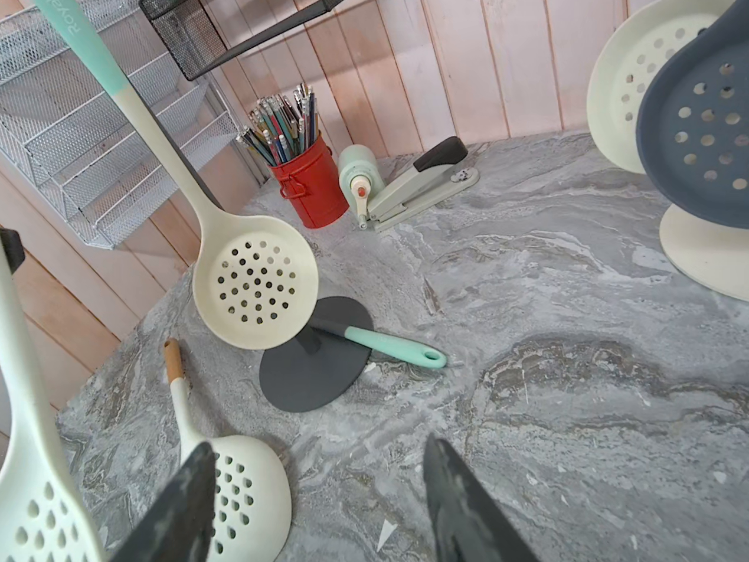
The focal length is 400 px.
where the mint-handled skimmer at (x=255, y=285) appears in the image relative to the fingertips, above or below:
above
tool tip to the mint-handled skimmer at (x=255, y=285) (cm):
25.1
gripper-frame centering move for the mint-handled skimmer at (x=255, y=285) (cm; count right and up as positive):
-6.2, -9.7
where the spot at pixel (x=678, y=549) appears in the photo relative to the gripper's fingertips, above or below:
below
